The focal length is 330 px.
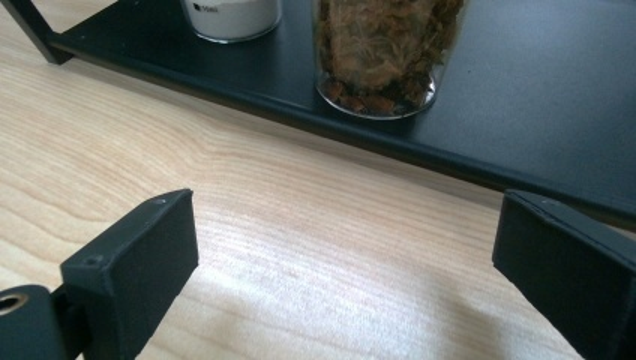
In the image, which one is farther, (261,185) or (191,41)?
(191,41)

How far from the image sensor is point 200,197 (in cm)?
13.6

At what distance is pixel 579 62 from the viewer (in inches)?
6.71

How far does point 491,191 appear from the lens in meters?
0.14

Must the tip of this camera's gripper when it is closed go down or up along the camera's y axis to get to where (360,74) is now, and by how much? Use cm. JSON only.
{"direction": "up", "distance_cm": 5.1}

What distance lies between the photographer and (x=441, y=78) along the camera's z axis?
0.15 m

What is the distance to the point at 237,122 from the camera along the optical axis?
6.41 inches

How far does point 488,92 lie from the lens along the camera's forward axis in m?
0.16

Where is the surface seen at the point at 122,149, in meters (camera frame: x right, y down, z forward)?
(-0.092, -0.014, 0.153)

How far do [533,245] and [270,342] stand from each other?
79 mm

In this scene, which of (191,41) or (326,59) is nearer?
(326,59)

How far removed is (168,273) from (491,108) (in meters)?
0.15

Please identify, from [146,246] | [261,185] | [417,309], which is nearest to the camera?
[146,246]

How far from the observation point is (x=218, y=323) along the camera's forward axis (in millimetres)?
106

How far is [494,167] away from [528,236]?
56 mm

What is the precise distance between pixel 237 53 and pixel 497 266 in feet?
0.52

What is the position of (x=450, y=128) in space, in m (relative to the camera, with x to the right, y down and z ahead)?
(0.059, -0.023, 0.145)

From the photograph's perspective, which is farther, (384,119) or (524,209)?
(384,119)

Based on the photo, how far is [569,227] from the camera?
0.07 meters

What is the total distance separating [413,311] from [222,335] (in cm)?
6.2

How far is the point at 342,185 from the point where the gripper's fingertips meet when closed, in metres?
0.03

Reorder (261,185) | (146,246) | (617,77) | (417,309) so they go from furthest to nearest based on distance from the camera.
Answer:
(617,77) > (261,185) > (417,309) > (146,246)

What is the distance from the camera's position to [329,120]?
0.470ft

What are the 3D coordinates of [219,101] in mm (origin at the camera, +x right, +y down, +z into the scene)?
(-51, -41, 171)

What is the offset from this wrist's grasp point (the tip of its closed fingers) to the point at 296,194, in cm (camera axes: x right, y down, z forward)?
(-1.8, 0.0, 2.4)

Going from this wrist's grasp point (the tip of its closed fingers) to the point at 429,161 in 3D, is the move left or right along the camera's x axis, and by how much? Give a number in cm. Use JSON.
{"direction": "right", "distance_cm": 3.7}

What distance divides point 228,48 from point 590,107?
0.18 metres
